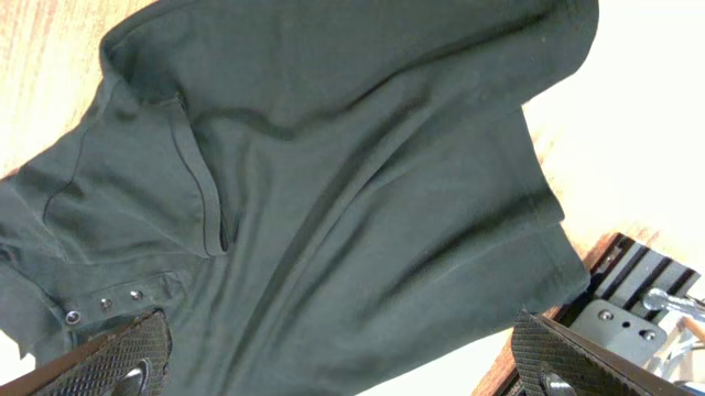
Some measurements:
Input: Is the surface at (110, 271) at a shallower depth than the surface at (80, 64)? Return JSON.
Output: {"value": false}
Input: Work out how far the surface at (597, 252) is from the camera's viewpoint. (in centimeters) Return JSON.
Output: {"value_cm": 29.5}
Input: Could you check which is nearer to the camera, the surface at (441, 35) or the surface at (452, 332)? Return JSON.
Output: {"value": "surface at (441, 35)"}
Input: does the camera sit more than 6 centimeters from the surface at (517, 338)
Return JSON.
Output: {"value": true}
Input: The surface at (465, 248) is how far from the camera? (in centimeters) Return JSON.
Output: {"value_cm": 30.4}
